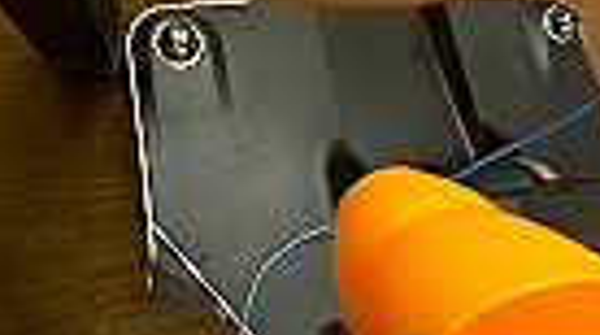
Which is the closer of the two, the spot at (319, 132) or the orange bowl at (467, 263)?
orange bowl at (467, 263)
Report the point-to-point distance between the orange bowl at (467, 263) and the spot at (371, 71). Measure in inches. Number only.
17.9
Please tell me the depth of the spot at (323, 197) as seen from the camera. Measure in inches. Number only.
16.9
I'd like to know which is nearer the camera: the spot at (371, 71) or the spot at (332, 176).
spot at (332, 176)
